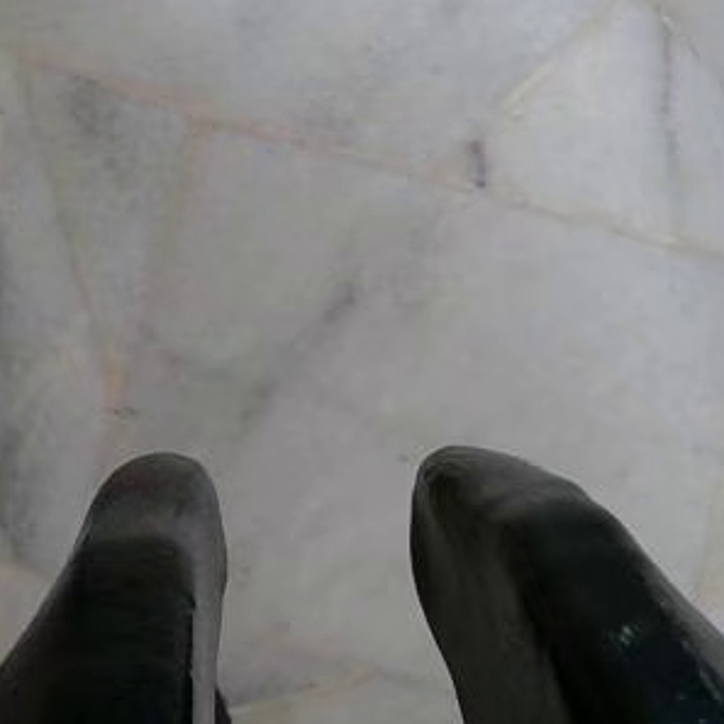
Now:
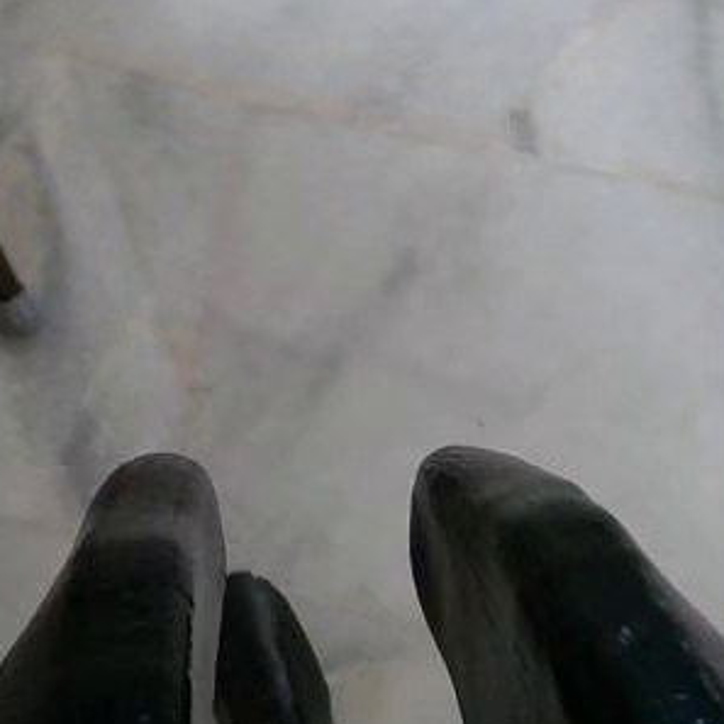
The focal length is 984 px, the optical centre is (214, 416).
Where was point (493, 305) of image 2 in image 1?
[433, 343]
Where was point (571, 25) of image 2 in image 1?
[533, 57]
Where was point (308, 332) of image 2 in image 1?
[243, 360]
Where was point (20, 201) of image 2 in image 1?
out of view
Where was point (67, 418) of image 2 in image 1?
out of view
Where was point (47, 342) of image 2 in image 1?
out of view
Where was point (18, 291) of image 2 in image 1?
out of view
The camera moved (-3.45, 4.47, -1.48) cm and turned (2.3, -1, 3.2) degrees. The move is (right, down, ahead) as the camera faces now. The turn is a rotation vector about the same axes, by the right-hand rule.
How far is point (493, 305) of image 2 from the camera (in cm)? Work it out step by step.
In image 1: (433, 343)
Lens distortion: small
Corrected for the turn = (433, 343) rotated by (-2.3, 1, -3.2) degrees = (447, 370)
Disparity in y = 370 - 305 = 65 px
Pixels from centre = 370 - 416 = -46 px
Depth = (focal length × move down - pixels from centre × move ahead) / disparity = (984 × 4.47 - (-46) × (-1.48)) / 65 = (4398.48 - 68.08) / 65 = 4330.4 / 65 = 66.6 cm
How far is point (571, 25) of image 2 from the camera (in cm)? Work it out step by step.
In image 1: (533, 57)
Lens distortion: small
Corrected for the turn = (533, 57) rotated by (-2.3, 1, -3.2) degrees = (528, 82)
Disparity in y = 82 - 25 = 57 px
Pixels from centre = 82 - 416 = -334 px
Depth = (focal length × move down - pixels from centre × move ahead) / disparity = (984 × 4.47 - (-334) × (-1.48)) / 57 = (4398.48 - 494.32) / 57 = 3904.16 / 57 = 68.5 cm
